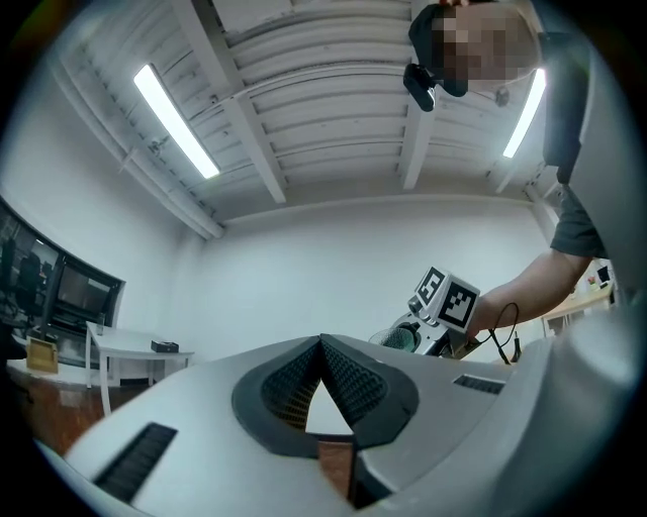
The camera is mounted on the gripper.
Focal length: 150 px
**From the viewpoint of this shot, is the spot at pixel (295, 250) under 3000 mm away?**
Yep.

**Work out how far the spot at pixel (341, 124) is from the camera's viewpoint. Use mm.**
~1082 mm.

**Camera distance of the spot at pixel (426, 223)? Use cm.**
~133.4 cm.

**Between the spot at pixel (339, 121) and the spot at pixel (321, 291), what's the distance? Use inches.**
~59.1 in.

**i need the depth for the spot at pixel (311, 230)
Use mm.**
~1577 mm.

